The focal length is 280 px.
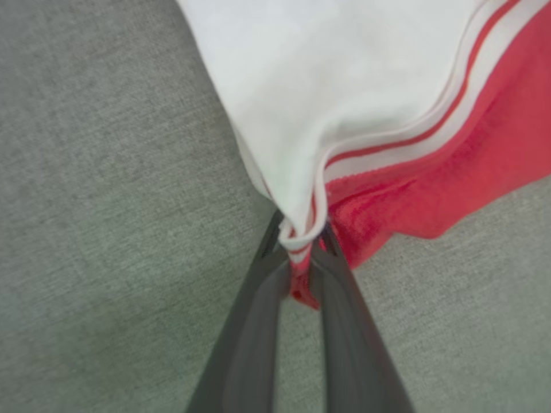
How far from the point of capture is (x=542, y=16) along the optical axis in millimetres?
89

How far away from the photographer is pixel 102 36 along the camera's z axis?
87 millimetres

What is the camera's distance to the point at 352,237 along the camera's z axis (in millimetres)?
98

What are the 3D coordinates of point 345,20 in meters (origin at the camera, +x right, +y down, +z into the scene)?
(0.023, -0.061, 0.087)

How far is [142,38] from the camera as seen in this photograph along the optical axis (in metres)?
0.09

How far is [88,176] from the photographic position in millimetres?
92

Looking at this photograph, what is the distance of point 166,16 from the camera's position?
0.09m

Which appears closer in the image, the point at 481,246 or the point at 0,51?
the point at 0,51

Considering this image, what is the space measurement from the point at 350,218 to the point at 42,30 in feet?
0.38

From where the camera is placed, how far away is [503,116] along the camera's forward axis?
93 millimetres

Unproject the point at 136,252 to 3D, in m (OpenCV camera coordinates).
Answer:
(-0.046, 0.015, 0.097)

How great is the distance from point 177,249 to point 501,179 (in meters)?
0.12

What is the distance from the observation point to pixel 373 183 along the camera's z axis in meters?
0.09

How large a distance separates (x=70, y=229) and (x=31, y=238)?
0.01 metres

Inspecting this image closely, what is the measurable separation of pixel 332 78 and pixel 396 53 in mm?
24

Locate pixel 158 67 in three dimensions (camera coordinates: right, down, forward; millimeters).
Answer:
(-37, -45, 89)

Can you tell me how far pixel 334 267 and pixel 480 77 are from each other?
0.269 feet

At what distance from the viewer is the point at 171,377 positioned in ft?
0.35

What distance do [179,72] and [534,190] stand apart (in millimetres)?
142
